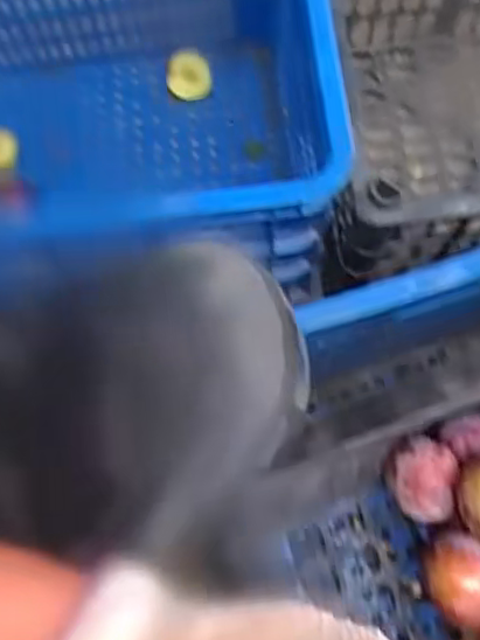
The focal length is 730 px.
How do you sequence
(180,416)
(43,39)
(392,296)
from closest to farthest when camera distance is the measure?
(180,416)
(392,296)
(43,39)

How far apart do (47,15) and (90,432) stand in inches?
24.81

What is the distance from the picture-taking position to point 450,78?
3.054ft

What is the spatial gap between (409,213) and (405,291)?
0.276 feet

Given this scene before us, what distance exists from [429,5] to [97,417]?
2.370 ft

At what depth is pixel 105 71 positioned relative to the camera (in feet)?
2.811

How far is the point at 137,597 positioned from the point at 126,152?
2.371 ft

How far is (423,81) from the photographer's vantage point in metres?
0.936

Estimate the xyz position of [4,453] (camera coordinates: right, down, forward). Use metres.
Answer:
(-0.103, 0.057, 0.319)

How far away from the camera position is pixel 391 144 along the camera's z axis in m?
0.849

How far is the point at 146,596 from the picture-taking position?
291 mm

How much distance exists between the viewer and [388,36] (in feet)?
2.863

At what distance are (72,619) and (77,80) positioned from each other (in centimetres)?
71.1

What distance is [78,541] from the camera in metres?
0.307

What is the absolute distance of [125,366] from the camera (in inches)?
12.21

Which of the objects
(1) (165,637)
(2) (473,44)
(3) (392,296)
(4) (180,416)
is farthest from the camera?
(2) (473,44)

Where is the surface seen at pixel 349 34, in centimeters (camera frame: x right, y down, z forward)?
(13.2, -34.6, 85.4)

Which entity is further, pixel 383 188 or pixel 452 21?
pixel 452 21

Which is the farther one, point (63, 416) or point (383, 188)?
point (383, 188)

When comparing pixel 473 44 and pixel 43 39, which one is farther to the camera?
pixel 473 44

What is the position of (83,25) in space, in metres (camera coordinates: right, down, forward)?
(-0.181, -0.343, 0.805)

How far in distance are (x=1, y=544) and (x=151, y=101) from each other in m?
0.683

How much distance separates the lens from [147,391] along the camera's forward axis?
0.311 m
